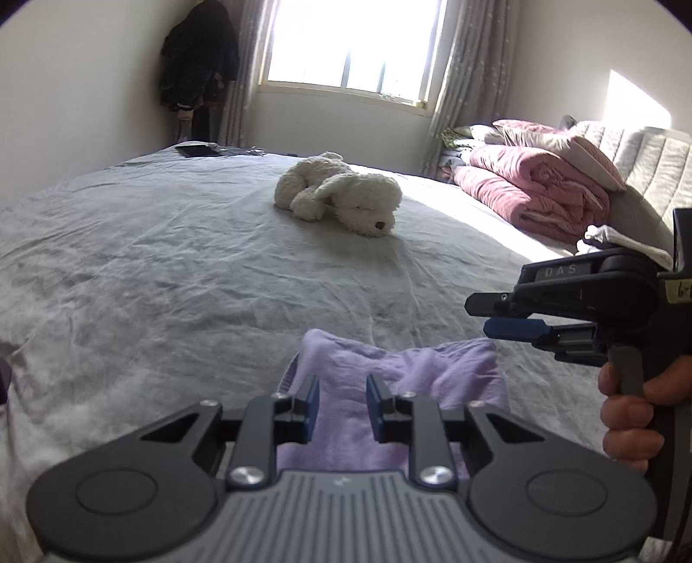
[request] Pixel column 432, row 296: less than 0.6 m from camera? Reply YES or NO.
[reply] YES
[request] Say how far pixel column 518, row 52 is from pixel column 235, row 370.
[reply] 3.104 m
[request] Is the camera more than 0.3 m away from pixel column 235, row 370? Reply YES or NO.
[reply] NO
